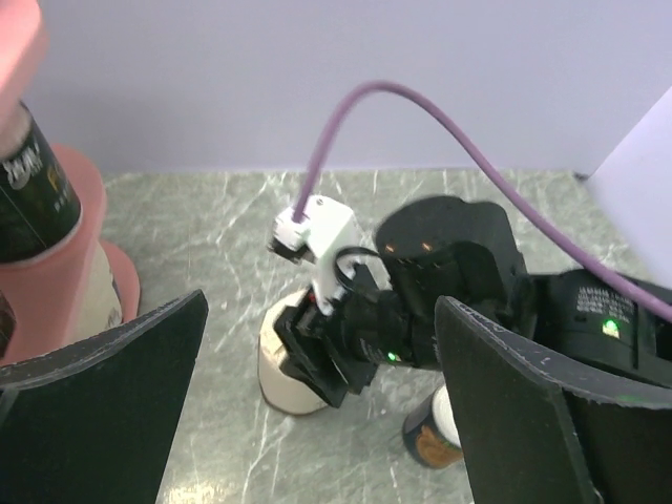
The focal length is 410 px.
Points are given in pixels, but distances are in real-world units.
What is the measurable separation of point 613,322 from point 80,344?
0.23 m

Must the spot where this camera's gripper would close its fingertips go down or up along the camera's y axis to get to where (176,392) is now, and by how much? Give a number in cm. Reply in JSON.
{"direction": "down", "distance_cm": 2.4}

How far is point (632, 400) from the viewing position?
59mm

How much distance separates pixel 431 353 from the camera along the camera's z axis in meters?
0.27

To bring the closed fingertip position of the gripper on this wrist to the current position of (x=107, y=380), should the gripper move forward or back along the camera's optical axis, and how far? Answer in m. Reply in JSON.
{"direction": "back", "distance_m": 0.062}

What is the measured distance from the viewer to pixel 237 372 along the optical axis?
1.715 ft

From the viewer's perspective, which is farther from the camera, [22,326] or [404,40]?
[404,40]

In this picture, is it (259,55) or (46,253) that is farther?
(259,55)

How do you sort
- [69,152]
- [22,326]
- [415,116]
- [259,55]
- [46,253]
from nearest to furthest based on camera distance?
[22,326] < [46,253] < [69,152] < [259,55] < [415,116]

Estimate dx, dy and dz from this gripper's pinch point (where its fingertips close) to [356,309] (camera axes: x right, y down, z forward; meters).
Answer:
(0.022, 0.023, 0.154)

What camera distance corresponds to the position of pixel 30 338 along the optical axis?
313mm

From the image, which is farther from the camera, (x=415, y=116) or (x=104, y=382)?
(x=415, y=116)

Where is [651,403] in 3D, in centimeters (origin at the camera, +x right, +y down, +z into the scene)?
(4.4, 2.1, 5.6)

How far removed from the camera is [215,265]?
0.61 metres

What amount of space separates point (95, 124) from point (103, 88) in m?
0.07

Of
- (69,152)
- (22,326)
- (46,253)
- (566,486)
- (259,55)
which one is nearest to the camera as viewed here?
(566,486)

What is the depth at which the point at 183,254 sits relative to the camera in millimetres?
614

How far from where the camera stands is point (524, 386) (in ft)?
0.26

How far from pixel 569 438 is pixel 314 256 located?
0.22 m

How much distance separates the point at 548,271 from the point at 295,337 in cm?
59.6

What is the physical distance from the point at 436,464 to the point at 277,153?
54.6cm

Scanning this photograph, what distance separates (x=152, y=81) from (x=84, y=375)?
61.2 cm

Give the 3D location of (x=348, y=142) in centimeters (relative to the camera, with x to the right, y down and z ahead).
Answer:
(2.5, -20.5, 74.9)

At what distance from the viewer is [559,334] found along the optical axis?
0.720 ft

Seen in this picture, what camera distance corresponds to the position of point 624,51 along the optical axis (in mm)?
698

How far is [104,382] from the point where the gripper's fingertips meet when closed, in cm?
7.7

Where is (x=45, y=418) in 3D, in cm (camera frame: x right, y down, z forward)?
(-4.9, 2.8, 6.9)
